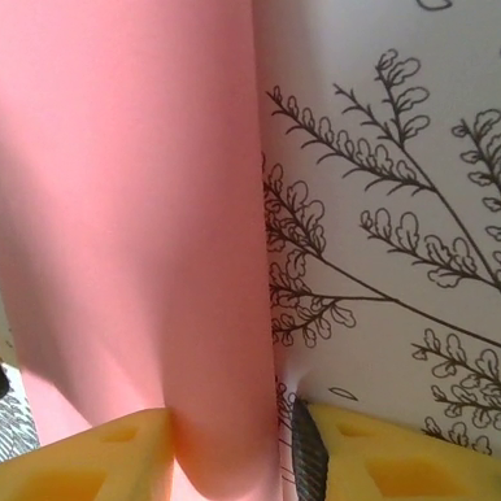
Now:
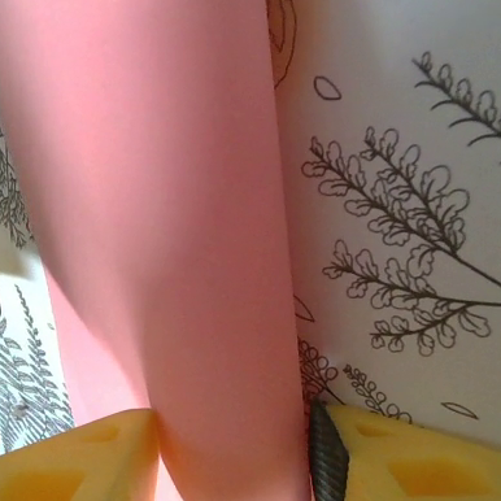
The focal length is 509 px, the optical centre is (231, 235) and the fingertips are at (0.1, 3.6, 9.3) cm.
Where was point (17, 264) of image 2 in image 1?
out of view
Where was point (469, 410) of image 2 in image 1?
[349, 393]
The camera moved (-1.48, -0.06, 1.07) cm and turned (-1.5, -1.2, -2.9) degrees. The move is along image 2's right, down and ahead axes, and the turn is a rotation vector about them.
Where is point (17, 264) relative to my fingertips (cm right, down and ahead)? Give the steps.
Same point in image 1: out of view, so can't triangulate
Depth by eye: about 15.2 cm
Right of the camera = (x - centre x) * depth / focal length = (17 - 231) * 15.2 / 509 = -6.4 cm
Down from the camera = (y - centre y) * depth / focal length = (264 - 235) * 15.2 / 509 = 0.9 cm
Offset = (right, down, depth) - fingertips = (-6.4, 0.9, 15.2) - (0.1, 3.6, 9.3) = (-6.5, -2.7, 5.9) cm
Is that point where the fingertips would close? no
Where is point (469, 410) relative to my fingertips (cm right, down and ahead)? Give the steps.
Same point in image 1: (349, 393)
Lens distortion: small
With the camera's turn undone = (349, 393) rotated by (1.5, 1.2, 2.9) degrees = (352, 385)
Disparity in x = 352 - 469 = -117 px
Pixels from centre = 352 - 231 = 121 px
Depth = (focal length * move right - pixels from centre * move ahead) / disparity = (509 * (-1.48) - 121 * 1.07) / (-117) = (-753.32 - 129.47) / (-117) = -882.79 / (-117) = 7.5 cm
Right of the camera = (x - centre x) * depth / focal length = (469 - 231) * 7.5 / 509 = 3.5 cm
Down from the camera = (y - centre y) * depth / focal length = (410 - 235) * 7.5 / 509 = 2.6 cm
Offset = (right, down, depth) - fingertips = (3.5, 2.6, 7.5) - (0.1, 3.6, 9.3) = (3.4, -1.0, -1.8) cm
Is that point where the fingertips would close? maybe
